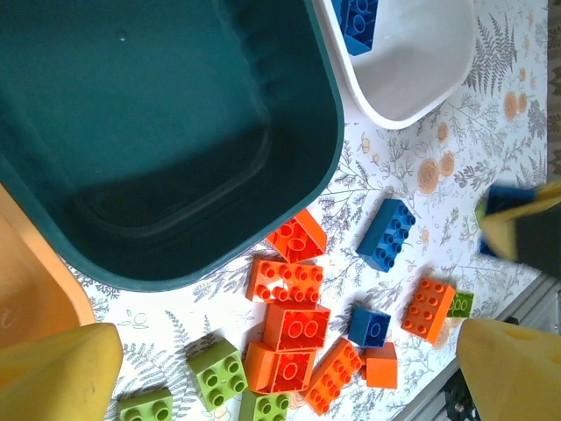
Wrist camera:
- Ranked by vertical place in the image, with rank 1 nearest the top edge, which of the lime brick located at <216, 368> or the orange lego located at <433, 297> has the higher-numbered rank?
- The lime brick.
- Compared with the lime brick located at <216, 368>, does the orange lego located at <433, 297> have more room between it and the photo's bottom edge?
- Yes.
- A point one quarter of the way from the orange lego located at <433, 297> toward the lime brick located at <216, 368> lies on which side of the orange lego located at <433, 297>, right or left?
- Left.
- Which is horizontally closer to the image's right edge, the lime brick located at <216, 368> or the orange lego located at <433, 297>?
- The orange lego.
